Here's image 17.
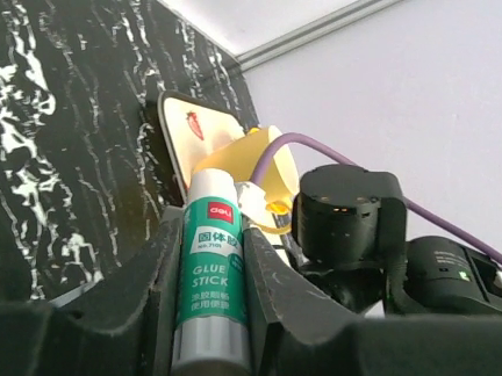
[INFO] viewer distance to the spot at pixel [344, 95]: 88.7 cm
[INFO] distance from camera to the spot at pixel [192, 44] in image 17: 67.2 cm
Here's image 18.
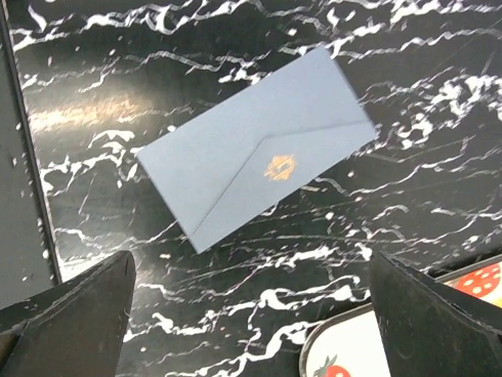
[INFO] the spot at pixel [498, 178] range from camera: 45.0 cm
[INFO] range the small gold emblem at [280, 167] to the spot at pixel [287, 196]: 2.9 cm
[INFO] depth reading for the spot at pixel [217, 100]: 39.0 cm
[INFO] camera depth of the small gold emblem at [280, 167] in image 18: 39.4 cm
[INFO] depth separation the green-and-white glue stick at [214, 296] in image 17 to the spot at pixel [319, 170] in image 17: 20.8 cm
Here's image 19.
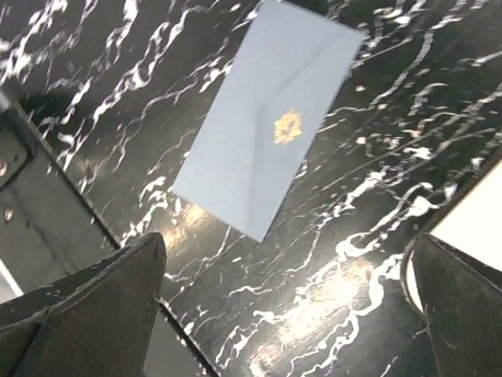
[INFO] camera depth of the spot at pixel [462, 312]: 10.2 cm
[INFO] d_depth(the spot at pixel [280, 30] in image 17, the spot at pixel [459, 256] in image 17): 55.8 cm
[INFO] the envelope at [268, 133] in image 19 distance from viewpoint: 41.7 cm
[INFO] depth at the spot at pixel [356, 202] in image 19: 38.9 cm
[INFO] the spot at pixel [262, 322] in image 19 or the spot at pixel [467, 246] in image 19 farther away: the spot at pixel [262, 322] in image 19
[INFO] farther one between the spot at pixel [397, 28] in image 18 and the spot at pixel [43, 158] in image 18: the spot at pixel [397, 28] in image 18
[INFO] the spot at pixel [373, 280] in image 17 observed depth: 32.5 cm
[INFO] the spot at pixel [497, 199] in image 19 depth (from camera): 34.5 cm
